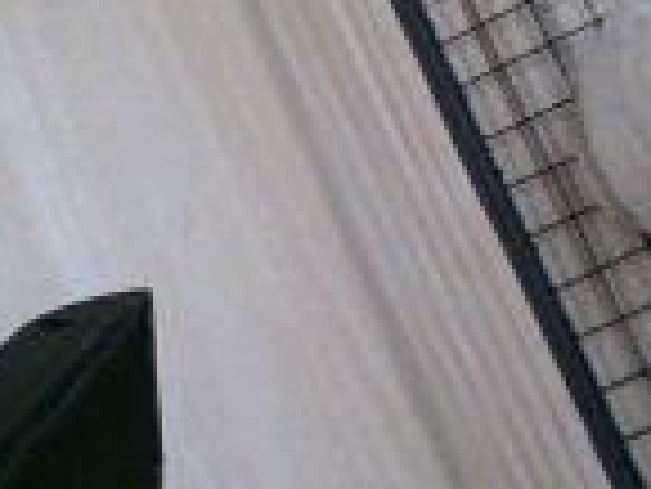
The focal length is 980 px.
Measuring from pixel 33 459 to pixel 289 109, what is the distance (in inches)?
7.09

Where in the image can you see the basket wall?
[527,293]

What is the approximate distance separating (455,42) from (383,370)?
0.270 feet

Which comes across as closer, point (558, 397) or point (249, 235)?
point (558, 397)

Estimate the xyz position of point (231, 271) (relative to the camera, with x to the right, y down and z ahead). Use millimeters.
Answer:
(-22, 7, 241)

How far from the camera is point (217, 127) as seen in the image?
24.8 cm

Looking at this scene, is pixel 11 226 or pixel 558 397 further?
pixel 11 226

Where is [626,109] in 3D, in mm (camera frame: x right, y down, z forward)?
(55, -24, 174)

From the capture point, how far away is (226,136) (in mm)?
247

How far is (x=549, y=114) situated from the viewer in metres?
0.232

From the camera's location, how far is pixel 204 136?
0.248 metres

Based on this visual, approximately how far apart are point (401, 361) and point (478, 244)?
0.033m

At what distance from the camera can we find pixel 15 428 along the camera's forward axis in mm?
73

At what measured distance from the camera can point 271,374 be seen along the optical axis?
23.5 centimetres

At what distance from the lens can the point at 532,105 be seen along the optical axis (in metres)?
0.234

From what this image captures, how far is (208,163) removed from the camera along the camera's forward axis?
0.247 m

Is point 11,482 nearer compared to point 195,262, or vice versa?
point 11,482
